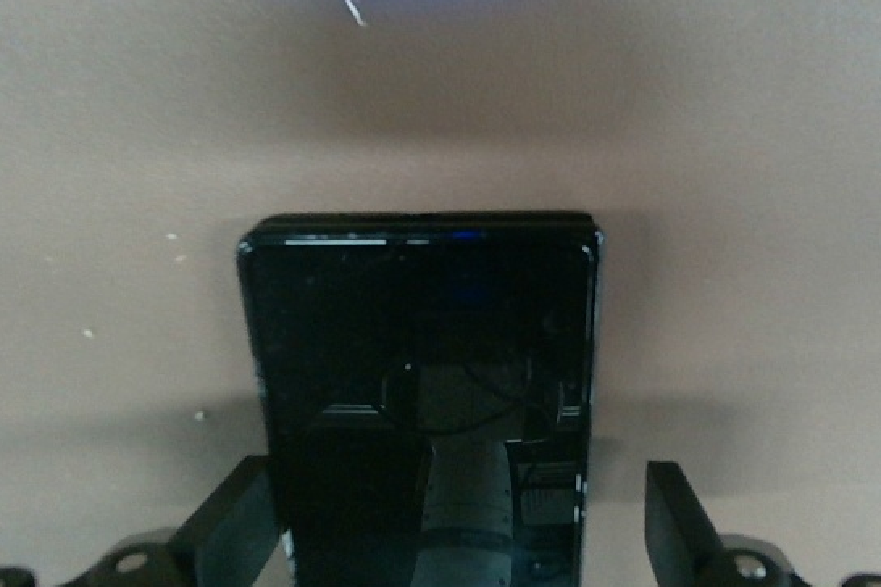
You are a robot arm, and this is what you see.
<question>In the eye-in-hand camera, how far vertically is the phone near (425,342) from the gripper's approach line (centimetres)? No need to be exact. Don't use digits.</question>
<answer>four centimetres up</answer>
